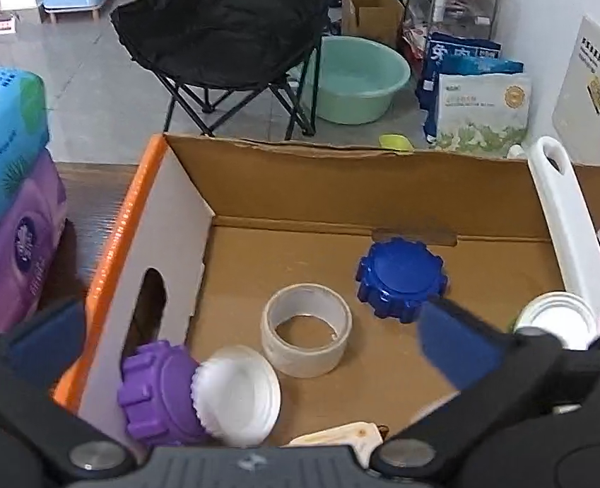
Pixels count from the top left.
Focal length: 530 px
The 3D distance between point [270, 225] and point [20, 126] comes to 16 centimeters.
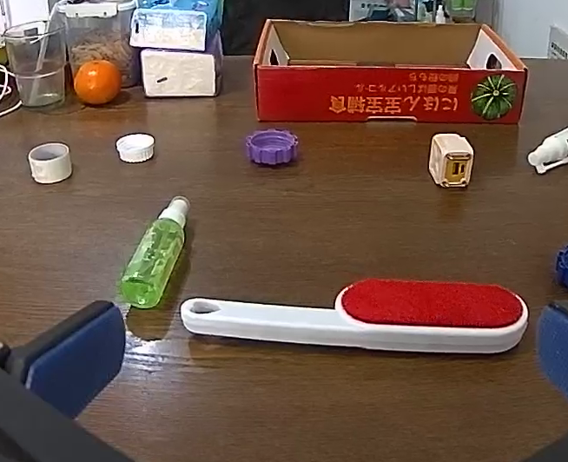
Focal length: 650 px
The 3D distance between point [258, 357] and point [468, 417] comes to 14 centimeters.
